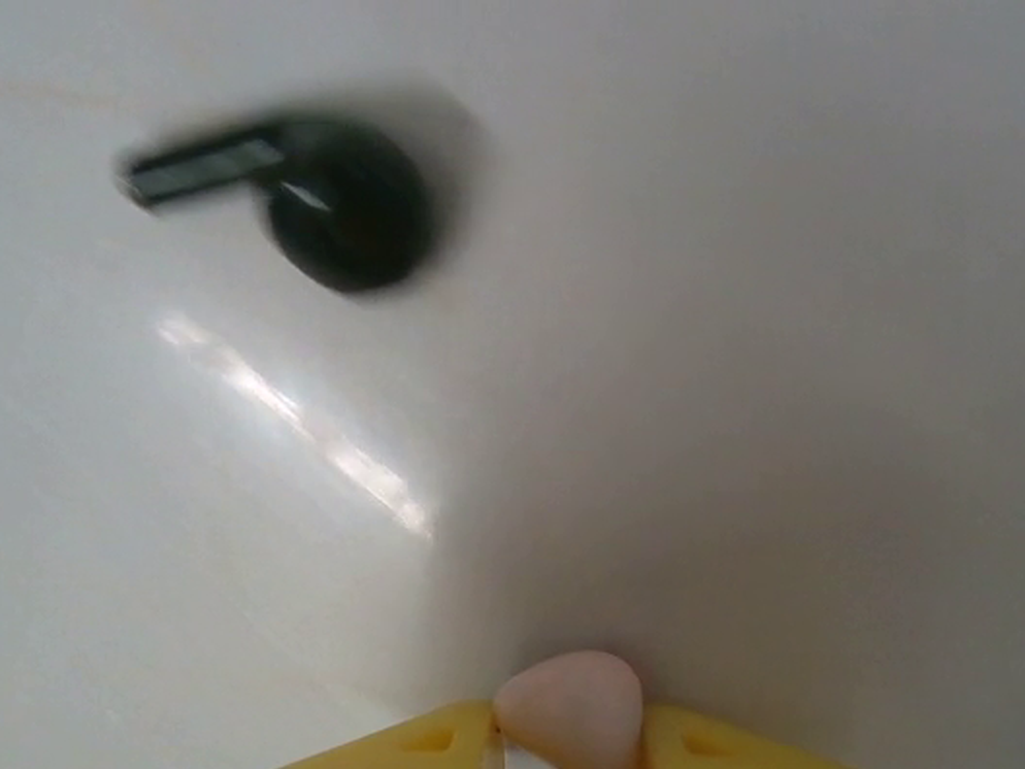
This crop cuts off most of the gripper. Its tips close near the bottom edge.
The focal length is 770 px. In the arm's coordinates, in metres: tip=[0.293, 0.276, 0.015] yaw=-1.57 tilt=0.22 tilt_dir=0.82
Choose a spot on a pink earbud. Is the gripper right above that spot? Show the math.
Pink earbud: at (567, 696)
Where the gripper would land: (570, 738)
Offset right in the image ≈ 0.001 m
Offset up in the image ≈ 0.012 m
Image right, in the arm's axes = (cos(yaw), sin(yaw)) = (cos(-1.57), sin(-1.57)) = (0.001, -1.000)
Image up, in the arm's axes = (-sin(yaw), cos(yaw)) = (1.000, 0.001)
Move = offset right · image right + offset up · image up = 0.001 · (0.001, -1.000) + 0.012 · (1.000, 0.001) = (0.012, -0.001) m
Goal = tip + move = (0.293, 0.276) + (0.012, -0.001) = (0.305, 0.275) m
Length of the move = √(0.012² + (-0.001)²) = 0.012 m
Lined up (within 0.02 m)? 0.012 < 0.02, so yes
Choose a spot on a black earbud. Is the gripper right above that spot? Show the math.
Black earbud: at (321, 195)
Where the gripper would land: (570, 738)
Offset right in the image ≈ -0.021 m
Offset up in the image ≈ 0.063 m
Image right, in the arm's axes = (cos(yaw), sin(yaw)) = (cos(-1.57), sin(-1.57)) = (0.001, -1.000)
Image up, in the arm's axes = (-sin(yaw), cos(yaw)) = (1.000, 0.001)
Move = offset right · image right + offset up · image up = -0.021 · (0.001, -1.000) + 0.063 · (1.000, 0.001) = (0.063, 0.021) m
Goal = tip + move = (0.293, 0.276) + (0.063, 0.021) = (0.356, 0.297) m
Length of the move = √(0.063² + 0.021²) = 0.066 m
Lined up (within 0.02 m)? 0.066 ≥ 0.02, so no
